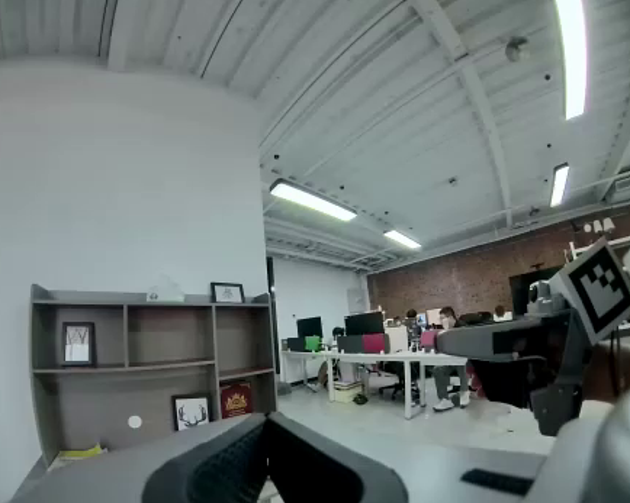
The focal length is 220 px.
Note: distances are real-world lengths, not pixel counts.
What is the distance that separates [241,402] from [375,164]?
2.679 m

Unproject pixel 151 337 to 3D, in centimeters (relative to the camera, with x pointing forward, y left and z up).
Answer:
(61.7, 59.6, -29.9)

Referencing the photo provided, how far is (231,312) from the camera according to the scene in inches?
34.81

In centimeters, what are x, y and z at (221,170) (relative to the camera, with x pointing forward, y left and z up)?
(112.2, 48.3, 46.1)

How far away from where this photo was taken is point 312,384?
12.316ft

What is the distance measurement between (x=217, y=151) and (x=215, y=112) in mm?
360

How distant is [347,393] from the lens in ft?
9.114

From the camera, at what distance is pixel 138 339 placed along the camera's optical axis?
58.0 centimetres

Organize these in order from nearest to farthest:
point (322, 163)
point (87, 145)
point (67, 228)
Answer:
1. point (67, 228)
2. point (87, 145)
3. point (322, 163)

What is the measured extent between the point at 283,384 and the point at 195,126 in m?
3.924

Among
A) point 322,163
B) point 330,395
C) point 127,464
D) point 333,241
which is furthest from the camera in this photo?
point 333,241

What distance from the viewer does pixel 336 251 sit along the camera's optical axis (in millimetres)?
4880

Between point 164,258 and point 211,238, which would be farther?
point 211,238

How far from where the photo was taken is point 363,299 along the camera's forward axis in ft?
18.702

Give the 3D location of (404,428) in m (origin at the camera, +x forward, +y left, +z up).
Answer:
(1.797, -1.027, -1.721)

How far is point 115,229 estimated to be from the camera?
2.143 feet

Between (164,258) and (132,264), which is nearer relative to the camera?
(132,264)

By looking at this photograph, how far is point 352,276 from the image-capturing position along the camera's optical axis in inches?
226.35

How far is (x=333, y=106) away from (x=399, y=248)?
382.2 centimetres

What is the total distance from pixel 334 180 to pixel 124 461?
3.032 meters

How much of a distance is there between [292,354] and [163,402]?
3252mm

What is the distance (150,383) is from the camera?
1.792 feet

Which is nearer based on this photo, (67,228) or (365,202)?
(67,228)
